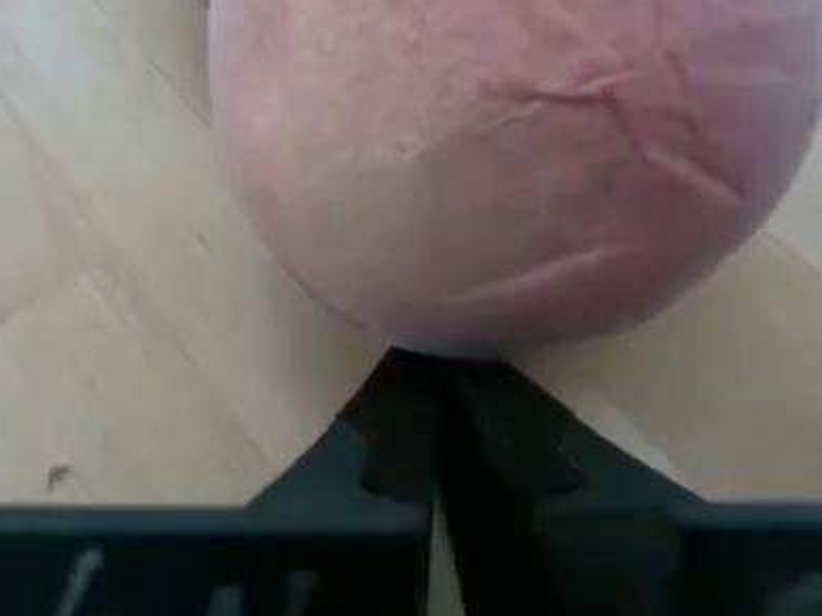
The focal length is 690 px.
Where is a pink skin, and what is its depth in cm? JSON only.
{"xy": [522, 34], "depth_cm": 7.0}
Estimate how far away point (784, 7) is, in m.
0.07
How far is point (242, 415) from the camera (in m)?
0.10
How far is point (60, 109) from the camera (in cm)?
13.4
